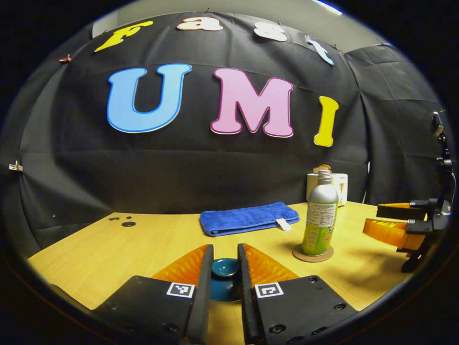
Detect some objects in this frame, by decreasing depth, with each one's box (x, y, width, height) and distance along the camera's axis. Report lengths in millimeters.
1. yellow letter: [314, 96, 25, 51]; 649 mm
2. white box: [306, 173, 42, 33]; 531 mm
3. pink letter: [211, 68, 82, 70]; 521 mm
4. blue towel: [200, 202, 99, 34]; 474 mm
5. blue letter: [107, 63, 85, 70]; 435 mm
6. brown round coaster: [292, 244, 42, 18]; 276 mm
7. silver green bottle: [302, 170, 37, 86]; 231 mm

